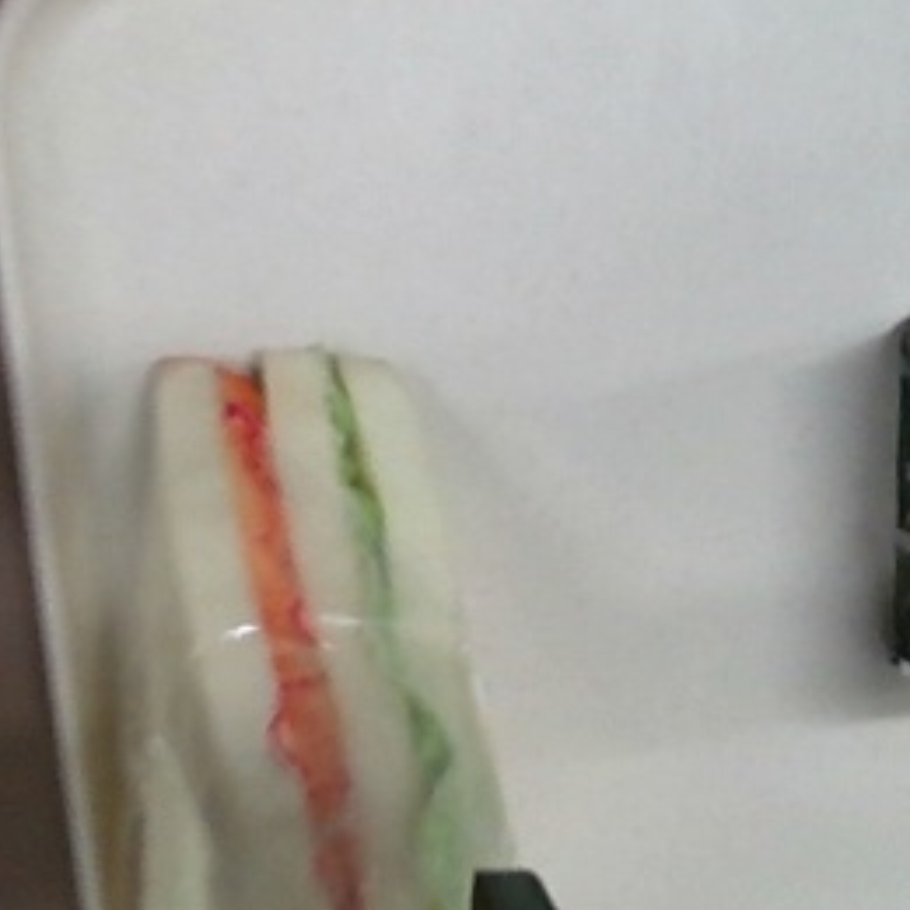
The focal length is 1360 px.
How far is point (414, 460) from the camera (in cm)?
25.5
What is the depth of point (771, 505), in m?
0.282
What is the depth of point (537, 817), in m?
0.291
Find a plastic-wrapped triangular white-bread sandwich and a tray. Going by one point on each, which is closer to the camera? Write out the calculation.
Plastic-wrapped triangular white-bread sandwich: at (309, 771), depth: about 19.7 cm
Tray: at (621, 152), depth: about 27.0 cm
Compare the depths: 19.7 < 27.0
Closer: plastic-wrapped triangular white-bread sandwich
